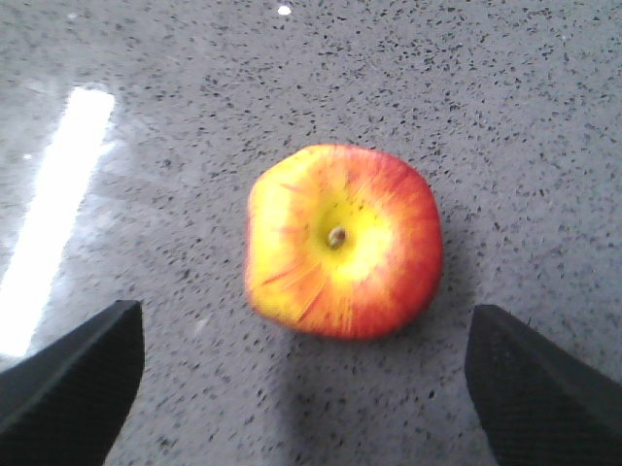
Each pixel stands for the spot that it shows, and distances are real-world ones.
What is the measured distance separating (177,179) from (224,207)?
2.5cm

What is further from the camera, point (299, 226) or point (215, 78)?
point (215, 78)

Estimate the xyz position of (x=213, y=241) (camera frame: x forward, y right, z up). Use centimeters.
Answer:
(21.2, -4.3, -1.2)

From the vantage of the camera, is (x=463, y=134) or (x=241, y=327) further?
(x=463, y=134)

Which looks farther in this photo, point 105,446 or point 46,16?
point 46,16

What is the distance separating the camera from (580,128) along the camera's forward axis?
0.754 feet

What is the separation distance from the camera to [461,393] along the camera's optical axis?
20.2cm

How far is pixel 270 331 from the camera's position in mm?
205

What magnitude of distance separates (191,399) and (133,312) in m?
0.107

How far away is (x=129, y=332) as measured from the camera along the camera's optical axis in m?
0.107

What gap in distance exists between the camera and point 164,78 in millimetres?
226

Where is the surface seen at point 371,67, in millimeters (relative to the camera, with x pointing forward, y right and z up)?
(231, 30, 71)

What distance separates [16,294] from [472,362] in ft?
0.611

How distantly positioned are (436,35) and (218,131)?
0.116 meters

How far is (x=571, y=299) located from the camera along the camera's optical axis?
0.213m

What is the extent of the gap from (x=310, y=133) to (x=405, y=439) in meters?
0.138

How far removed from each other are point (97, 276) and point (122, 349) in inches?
4.56

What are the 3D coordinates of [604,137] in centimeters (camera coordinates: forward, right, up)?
(22.9, 13.9, 3.7)

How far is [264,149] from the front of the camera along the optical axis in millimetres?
221

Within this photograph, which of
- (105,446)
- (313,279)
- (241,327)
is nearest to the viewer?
(105,446)

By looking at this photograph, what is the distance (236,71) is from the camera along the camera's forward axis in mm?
228

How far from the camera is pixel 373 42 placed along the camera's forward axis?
234mm

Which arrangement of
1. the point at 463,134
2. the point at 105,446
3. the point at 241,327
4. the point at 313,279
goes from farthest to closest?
the point at 463,134 → the point at 241,327 → the point at 313,279 → the point at 105,446
